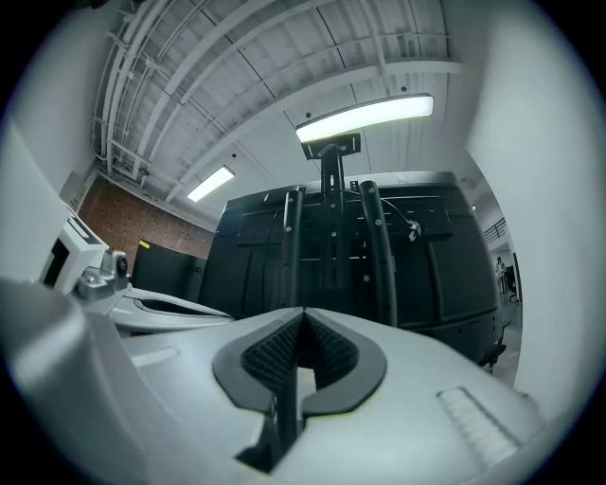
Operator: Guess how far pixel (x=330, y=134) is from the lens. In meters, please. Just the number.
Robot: 1.066
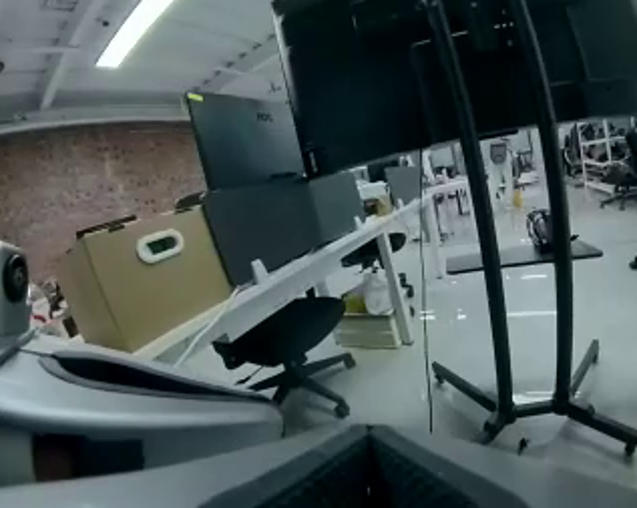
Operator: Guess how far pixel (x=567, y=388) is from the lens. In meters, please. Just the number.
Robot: 0.692
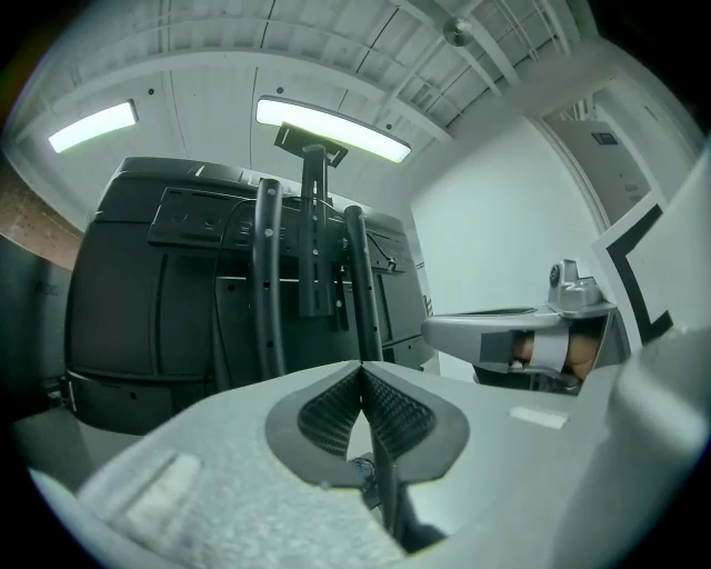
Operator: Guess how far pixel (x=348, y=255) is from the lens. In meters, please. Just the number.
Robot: 0.411
